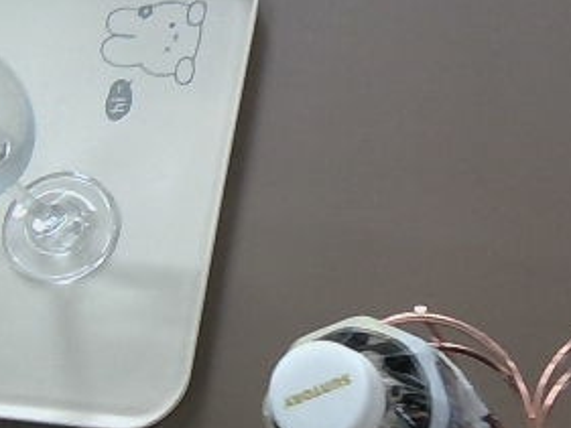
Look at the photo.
Q1. Assess if the spot at pixel (x=96, y=29) is at a larger distance from the camera than the spot at pixel (x=25, y=422). True or false?
A1. True

Q2. Tell me if the spot at pixel (x=157, y=374) is beyond 10 inches from the camera. True or false?
A2. True

Q3. Which is closer to where the photo was taken from, the spot at pixel (x=222, y=80) or the spot at pixel (x=563, y=364)?
A3. spot at pixel (x=563, y=364)

Q4. Report the point-to-point distance between the spot at pixel (x=25, y=422) and the spot at pixel (x=563, y=364). (Unit: inches) Just the number.
A4. 12.1

Q5. please estimate depth for the spot at pixel (x=368, y=86)
(Unit: inches) Just the number.
A5. 23.7

Q6. What's the range from the camera to the spot at pixel (x=102, y=335), in inches? Just the number.
A6. 22.3

